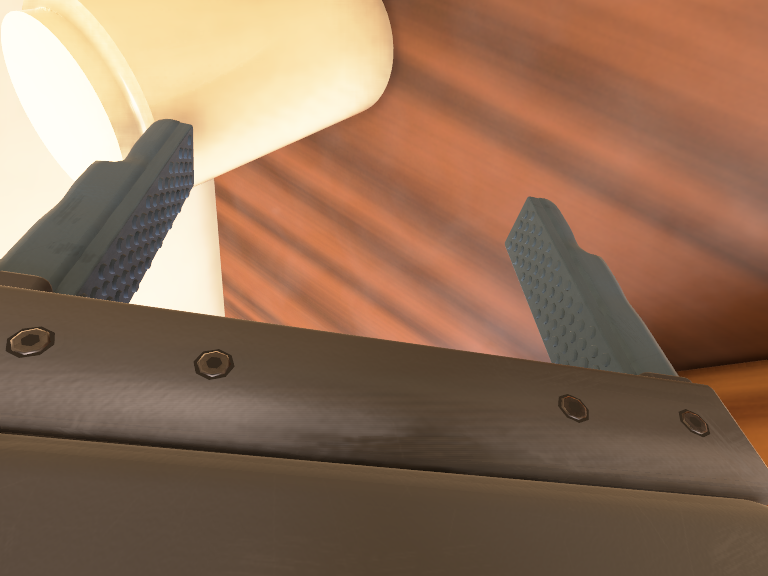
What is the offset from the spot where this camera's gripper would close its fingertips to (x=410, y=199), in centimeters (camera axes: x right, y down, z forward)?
(2.1, -1.9, 11.9)

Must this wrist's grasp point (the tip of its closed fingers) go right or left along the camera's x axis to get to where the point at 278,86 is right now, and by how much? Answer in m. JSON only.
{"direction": "left", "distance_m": 0.034}

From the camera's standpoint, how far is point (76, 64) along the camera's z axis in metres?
0.13

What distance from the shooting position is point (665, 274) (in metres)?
0.21

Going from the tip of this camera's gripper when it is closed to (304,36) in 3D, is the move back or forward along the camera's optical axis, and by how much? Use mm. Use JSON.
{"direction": "forward", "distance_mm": 33}

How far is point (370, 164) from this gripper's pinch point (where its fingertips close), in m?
0.13

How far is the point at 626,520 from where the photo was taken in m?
0.06

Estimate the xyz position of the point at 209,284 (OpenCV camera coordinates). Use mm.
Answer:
(-197, -4, 528)

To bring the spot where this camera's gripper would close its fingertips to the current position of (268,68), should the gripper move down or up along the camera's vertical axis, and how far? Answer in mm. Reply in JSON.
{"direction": "up", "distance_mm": 49}

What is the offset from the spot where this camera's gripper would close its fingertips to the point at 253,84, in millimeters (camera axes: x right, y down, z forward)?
(-41, -41, 18)

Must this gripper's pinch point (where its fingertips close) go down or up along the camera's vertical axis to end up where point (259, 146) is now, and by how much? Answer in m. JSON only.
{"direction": "up", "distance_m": 0.025}

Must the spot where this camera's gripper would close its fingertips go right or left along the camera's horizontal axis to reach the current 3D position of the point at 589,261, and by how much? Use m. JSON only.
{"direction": "right", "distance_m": 0.062}

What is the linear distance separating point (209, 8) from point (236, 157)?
0.05 meters

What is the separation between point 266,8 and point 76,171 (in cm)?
9.1

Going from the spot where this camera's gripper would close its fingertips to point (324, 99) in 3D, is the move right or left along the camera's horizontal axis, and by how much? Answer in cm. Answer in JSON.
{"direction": "left", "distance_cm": 2.0}

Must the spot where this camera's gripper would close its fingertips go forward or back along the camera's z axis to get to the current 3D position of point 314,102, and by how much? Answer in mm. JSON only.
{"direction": "forward", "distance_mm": 48}

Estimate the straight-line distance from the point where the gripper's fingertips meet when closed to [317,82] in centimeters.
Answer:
7.2

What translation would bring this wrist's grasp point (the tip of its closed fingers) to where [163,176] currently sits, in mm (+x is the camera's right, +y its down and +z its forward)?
(-48, 4, -35)

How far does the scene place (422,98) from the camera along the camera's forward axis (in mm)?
231

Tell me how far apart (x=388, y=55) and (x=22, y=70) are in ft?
0.48
